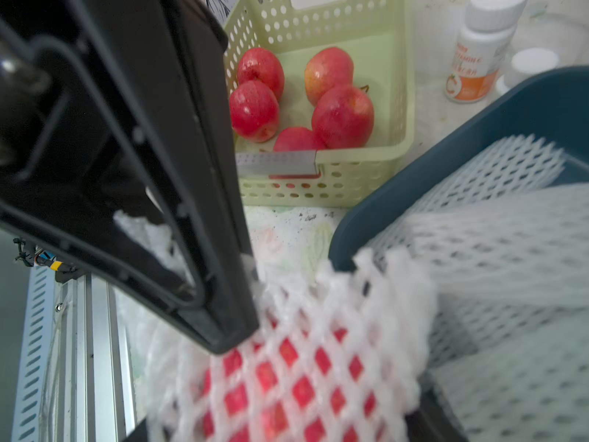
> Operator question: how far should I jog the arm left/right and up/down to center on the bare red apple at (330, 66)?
3.7 cm right, 11.6 cm up
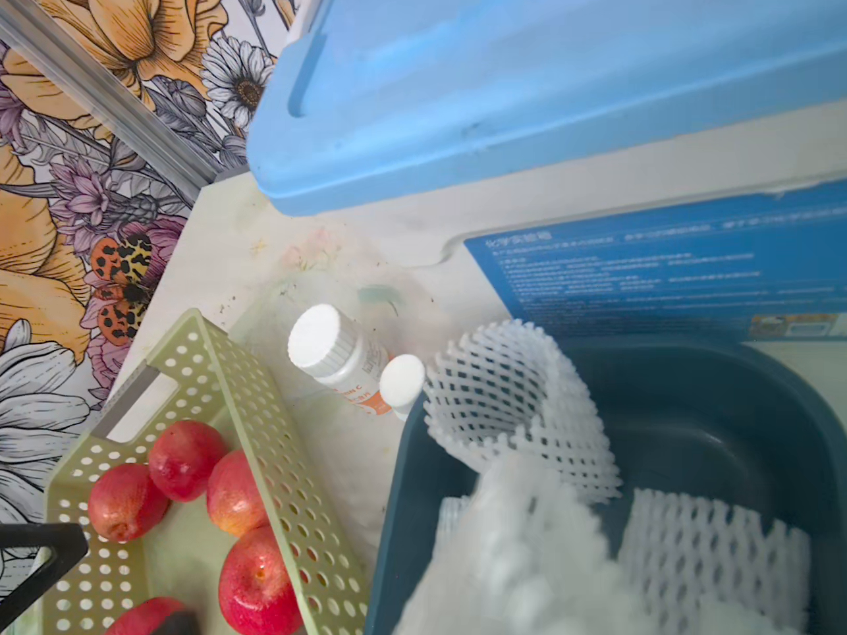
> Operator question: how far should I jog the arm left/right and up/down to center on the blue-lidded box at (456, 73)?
1.8 cm right, 10.3 cm up
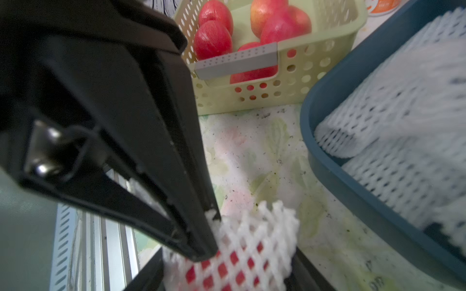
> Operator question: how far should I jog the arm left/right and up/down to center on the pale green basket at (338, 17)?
10.6 cm right, 12.6 cm up
